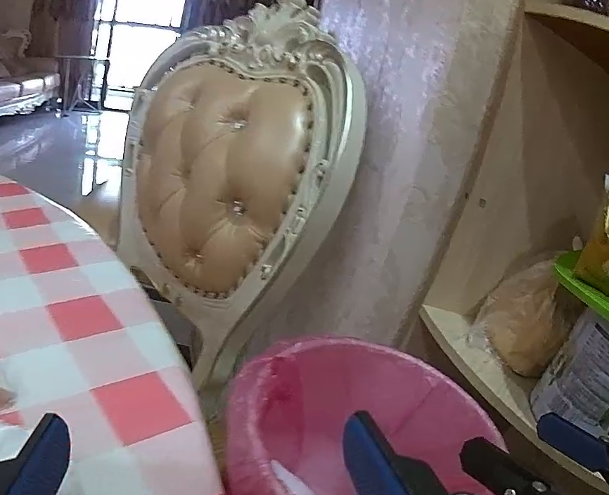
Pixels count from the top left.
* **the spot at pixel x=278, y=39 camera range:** 66.2 centimeters
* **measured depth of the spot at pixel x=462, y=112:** 43.6 centimeters
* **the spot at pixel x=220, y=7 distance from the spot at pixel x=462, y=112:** 499.6 centimeters
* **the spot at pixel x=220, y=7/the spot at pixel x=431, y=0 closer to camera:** The spot at pixel x=431, y=0
